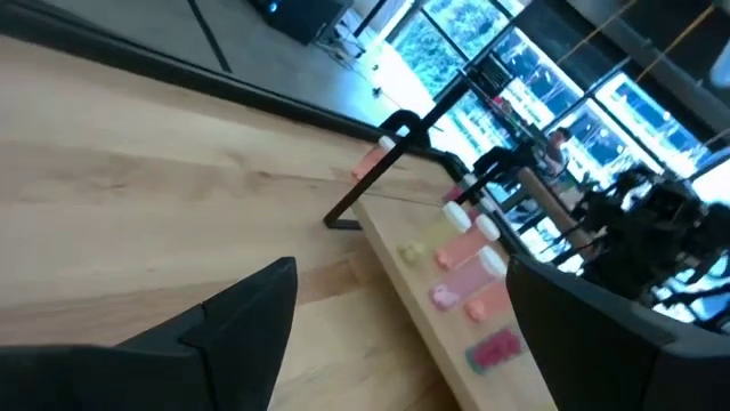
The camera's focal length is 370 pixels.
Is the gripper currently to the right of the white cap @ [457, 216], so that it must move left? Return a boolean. False
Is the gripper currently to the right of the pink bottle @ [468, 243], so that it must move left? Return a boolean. False
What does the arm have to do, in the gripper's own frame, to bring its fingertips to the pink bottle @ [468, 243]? Move 0.084 meters right, 0.096 meters down and 0.224 meters forward.
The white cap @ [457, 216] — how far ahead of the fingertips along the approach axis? About 0.183 meters along the axis.
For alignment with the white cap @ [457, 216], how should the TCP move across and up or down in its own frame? The sideways and vertical offset from the gripper's axis to the white cap @ [457, 216] is 0.062 meters right and 0.053 meters down.
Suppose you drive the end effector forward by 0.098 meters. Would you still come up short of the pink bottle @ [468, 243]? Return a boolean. True
